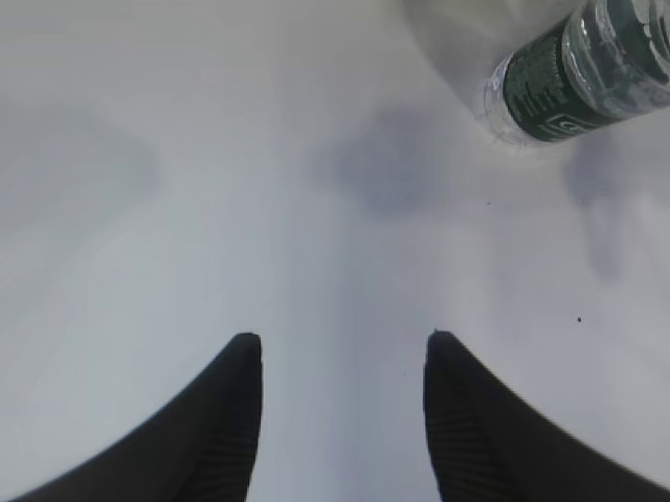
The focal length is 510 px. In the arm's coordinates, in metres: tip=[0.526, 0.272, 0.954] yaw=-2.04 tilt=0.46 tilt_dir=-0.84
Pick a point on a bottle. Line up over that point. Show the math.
Bottle: at (576, 74)
Spot straight below the gripper: (284, 307)
Gap right in the image ~ 0.123 m
Gap up in the image ~ 0.113 m
Image right, in the arm's axes = (cos(yaw), sin(yaw)) = (cos(-2.04), sin(-2.04)) = (-0.452, -0.892)
Image up, in the arm's axes = (-sin(yaw), cos(yaw)) = (0.892, -0.452)
Move = gap right * image right + gap up * image up = 0.123 * (-0.452, -0.892) + 0.113 * (0.892, -0.452) = (0.045, -0.161) m
Goal = tip + move = (0.526, 0.272) + (0.045, -0.161) = (0.571, 0.111) m
Distance to move = sqrt(0.045**2 + (-0.161)**2) = 0.167 m
Lined up to begin with (within 0.02 m)? 0.167 >= 0.02, so no
